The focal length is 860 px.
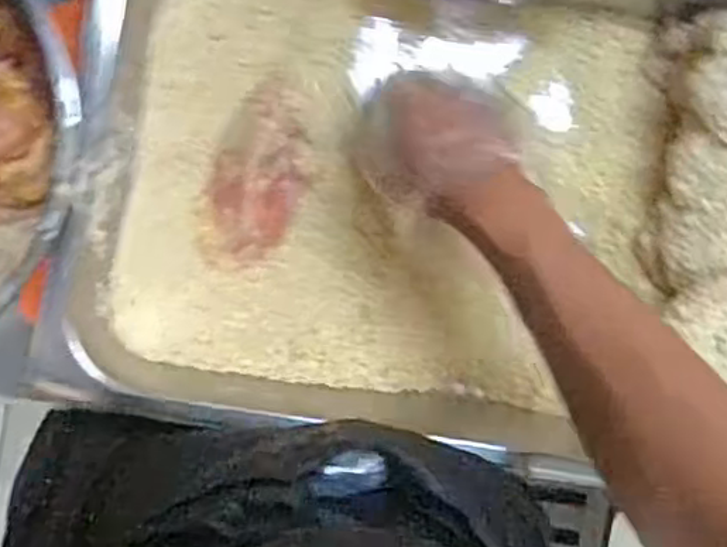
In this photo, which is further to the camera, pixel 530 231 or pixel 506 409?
pixel 506 409

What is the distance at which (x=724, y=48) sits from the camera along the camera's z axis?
1.720 ft

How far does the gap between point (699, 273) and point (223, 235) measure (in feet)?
1.01

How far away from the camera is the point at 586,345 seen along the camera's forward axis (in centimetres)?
42.9

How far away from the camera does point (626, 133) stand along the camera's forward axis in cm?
58.7

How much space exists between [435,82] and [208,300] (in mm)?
200

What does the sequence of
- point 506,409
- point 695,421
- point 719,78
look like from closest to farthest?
point 695,421 → point 719,78 → point 506,409

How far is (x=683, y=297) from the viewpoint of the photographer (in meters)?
0.55

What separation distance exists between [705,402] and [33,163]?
1.230 ft

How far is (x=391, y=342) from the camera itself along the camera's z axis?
0.58 metres

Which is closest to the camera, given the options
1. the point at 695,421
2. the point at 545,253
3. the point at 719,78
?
the point at 695,421

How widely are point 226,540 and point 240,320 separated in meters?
0.21

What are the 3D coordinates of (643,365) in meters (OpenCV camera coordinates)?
(0.136, 0.045, 0.412)

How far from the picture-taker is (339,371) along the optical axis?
0.56 m

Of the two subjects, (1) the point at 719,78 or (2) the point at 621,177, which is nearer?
(1) the point at 719,78

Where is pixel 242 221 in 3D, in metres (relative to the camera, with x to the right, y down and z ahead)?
(-0.079, -0.034, 0.565)

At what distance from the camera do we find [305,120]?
558 mm

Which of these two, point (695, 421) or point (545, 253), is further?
point (545, 253)

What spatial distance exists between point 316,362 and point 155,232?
0.434 feet

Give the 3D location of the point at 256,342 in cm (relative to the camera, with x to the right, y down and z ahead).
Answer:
(-6.9, 4.5, 55.6)

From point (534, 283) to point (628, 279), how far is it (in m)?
0.17

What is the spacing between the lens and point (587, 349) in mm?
428

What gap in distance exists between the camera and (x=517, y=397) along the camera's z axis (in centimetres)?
59.2
